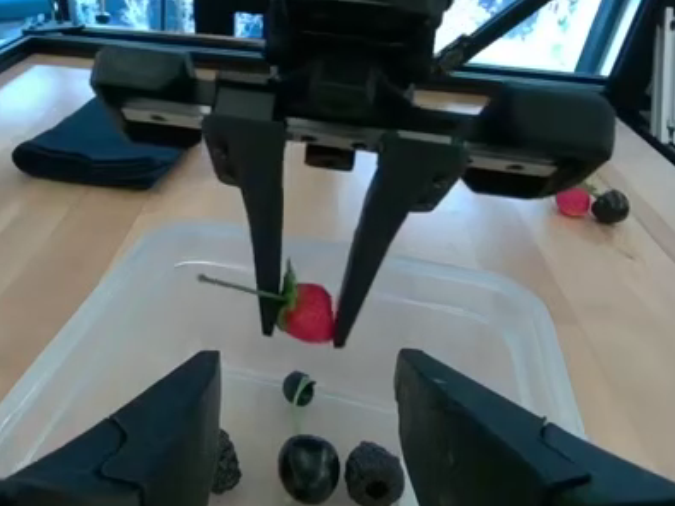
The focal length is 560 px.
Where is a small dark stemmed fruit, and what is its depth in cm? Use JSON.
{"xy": [308, 455], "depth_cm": 20.9}
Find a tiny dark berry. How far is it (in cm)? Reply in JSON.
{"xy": [296, 378], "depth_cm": 26.6}
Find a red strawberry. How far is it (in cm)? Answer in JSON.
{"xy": [573, 209], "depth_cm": 44.0}
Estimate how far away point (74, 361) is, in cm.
19.2
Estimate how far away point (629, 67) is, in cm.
65.5
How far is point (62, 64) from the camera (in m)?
0.66
